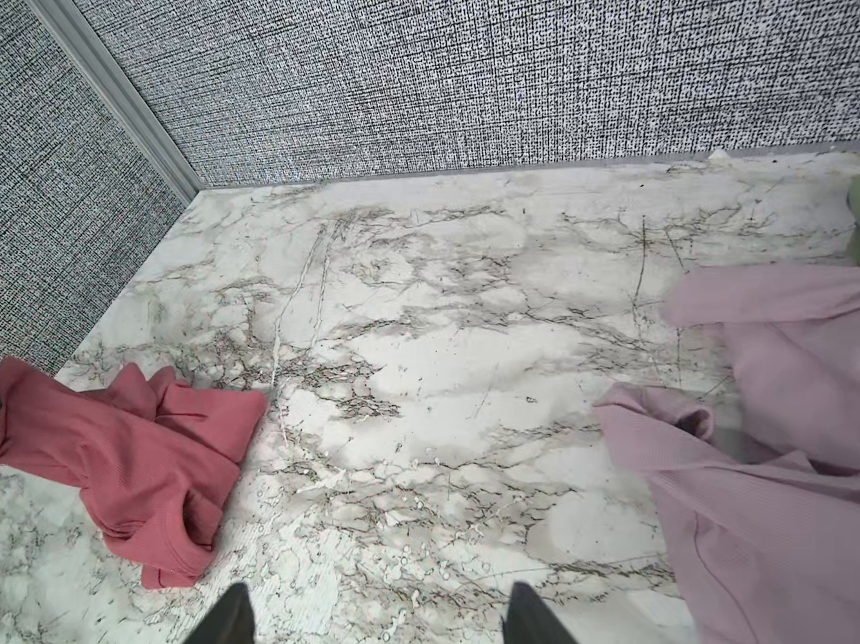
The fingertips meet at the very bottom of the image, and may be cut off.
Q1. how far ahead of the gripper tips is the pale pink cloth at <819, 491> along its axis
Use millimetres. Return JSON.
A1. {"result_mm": 96}

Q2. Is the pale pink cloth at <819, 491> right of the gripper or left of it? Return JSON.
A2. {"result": "right"}

